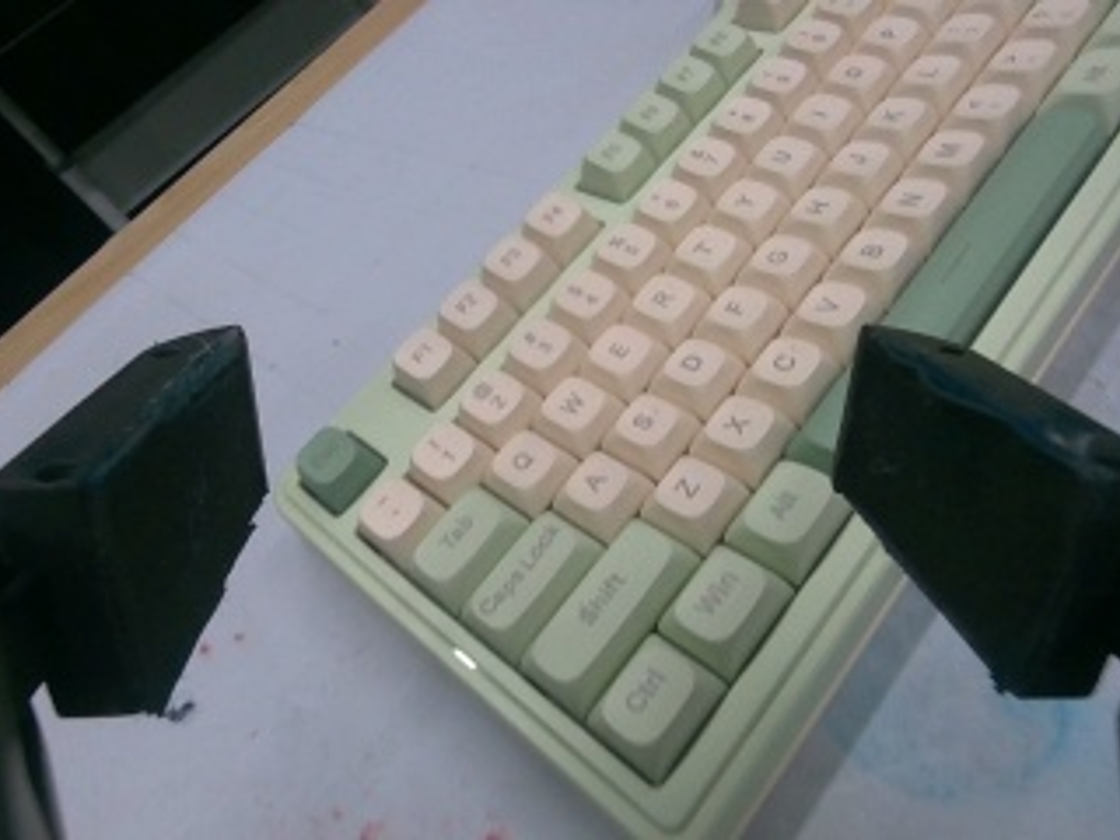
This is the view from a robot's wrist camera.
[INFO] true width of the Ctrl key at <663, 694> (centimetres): 1.8
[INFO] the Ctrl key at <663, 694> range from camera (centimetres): 14.1
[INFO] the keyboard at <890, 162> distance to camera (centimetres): 19.6
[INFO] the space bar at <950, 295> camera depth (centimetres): 16.7
